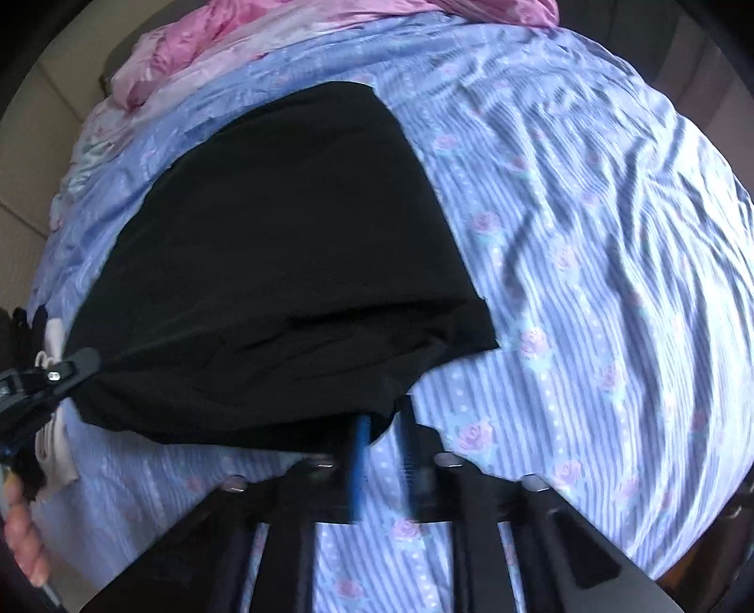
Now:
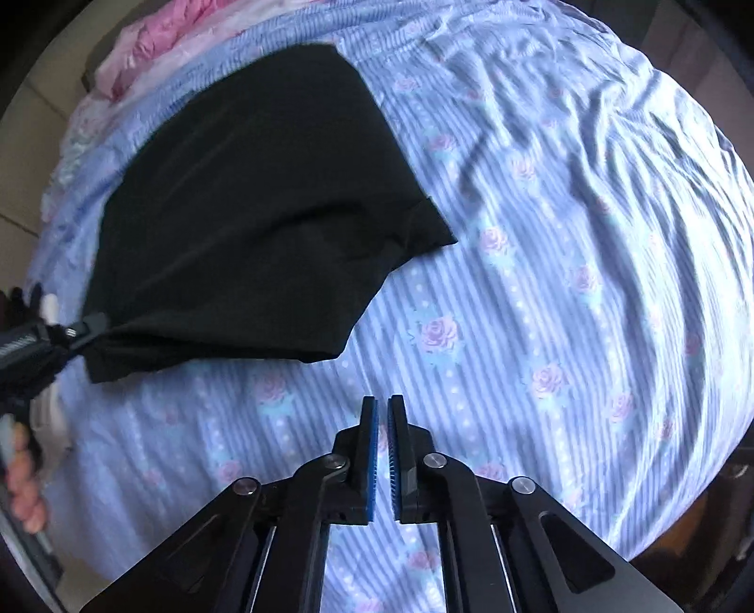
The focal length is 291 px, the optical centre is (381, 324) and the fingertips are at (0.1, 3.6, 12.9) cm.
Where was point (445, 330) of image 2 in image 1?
[481, 434]
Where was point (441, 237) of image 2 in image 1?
[485, 342]
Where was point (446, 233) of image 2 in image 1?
[490, 338]
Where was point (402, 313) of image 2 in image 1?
[441, 416]
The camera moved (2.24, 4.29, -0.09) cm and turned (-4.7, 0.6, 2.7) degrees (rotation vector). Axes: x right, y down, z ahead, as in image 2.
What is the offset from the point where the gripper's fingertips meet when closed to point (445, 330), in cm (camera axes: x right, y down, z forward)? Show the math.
Same point in image 1: (481, 434)
Lens distortion: too large to triangulate
Depth ≈ 15.3 cm
Right of the camera = (x − centre x) × depth / focal length = (445 − 381) × 15.3 / 291 = 3.4 cm
Down from the camera = (y − centre y) × depth / focal length = (330 − 324) × 15.3 / 291 = 0.3 cm
Offset = (right, down, depth) − fingertips = (3.4, 0.3, 15.3) − (0.1, 3.6, 12.9) = (3.3, -3.3, 2.4) cm
Would closing now pinch that exact spot? no
